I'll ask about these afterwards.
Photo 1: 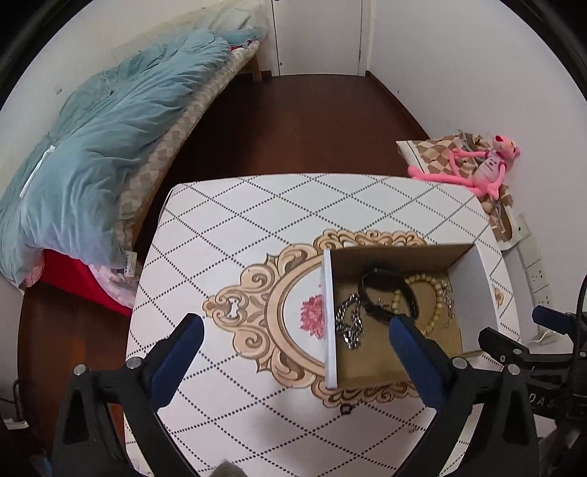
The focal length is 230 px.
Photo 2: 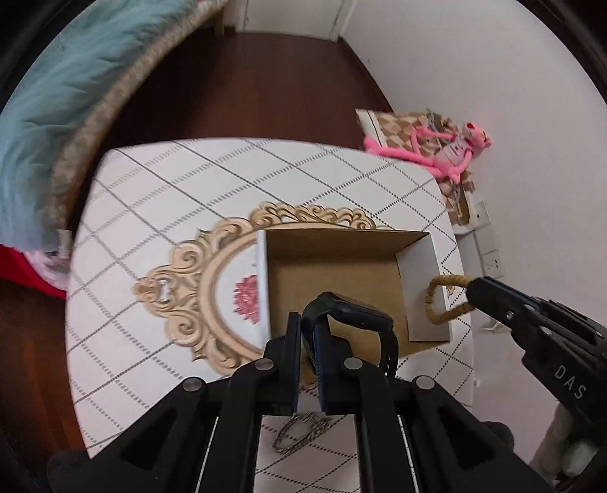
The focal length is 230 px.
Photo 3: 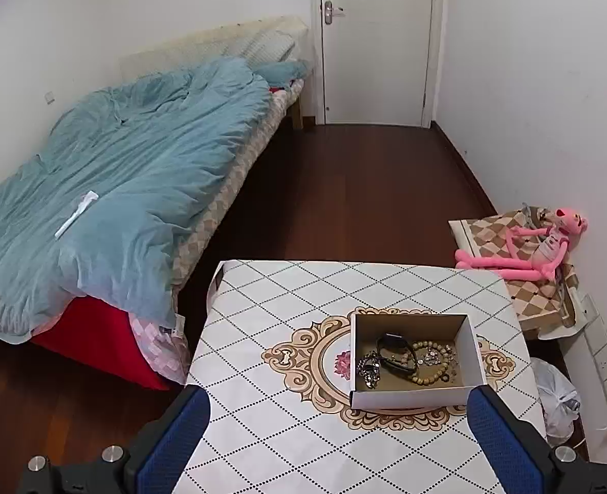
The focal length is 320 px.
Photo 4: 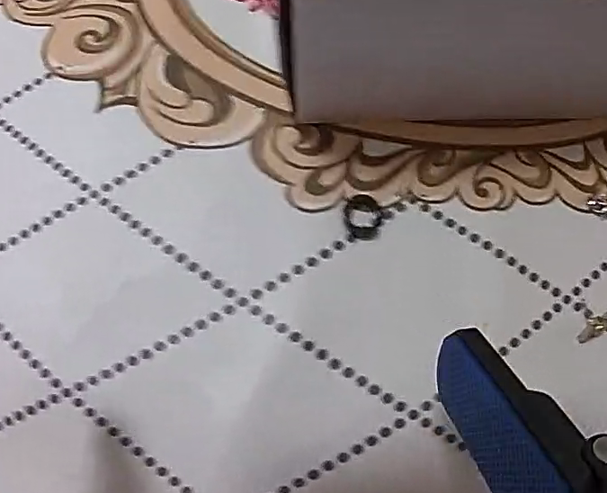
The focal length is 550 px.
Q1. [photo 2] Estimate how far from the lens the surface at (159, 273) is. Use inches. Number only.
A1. 8.5

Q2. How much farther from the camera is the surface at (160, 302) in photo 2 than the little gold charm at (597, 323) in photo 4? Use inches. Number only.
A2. 1.6

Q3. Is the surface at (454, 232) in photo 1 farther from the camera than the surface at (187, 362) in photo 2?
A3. Yes

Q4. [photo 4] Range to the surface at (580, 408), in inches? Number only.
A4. 6.3

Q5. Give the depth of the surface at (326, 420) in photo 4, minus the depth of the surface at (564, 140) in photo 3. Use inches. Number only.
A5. -22.8

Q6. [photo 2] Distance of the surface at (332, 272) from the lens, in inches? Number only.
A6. 10.1

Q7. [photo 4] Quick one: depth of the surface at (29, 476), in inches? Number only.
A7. 6.0

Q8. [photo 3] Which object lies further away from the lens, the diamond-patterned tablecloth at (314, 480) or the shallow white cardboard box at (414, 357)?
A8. shallow white cardboard box

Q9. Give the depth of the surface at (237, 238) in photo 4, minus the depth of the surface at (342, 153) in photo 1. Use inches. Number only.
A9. -34.6

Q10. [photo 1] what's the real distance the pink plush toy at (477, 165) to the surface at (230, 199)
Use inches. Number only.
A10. 34.4

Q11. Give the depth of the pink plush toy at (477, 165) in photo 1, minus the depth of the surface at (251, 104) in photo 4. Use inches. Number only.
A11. 16.4

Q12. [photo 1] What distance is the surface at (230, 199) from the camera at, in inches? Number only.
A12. 13.0

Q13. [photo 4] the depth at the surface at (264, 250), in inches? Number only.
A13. 6.8

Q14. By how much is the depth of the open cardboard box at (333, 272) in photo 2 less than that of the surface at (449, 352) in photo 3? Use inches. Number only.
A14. 7.0

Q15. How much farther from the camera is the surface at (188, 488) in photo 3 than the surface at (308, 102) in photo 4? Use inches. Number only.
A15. 5.8

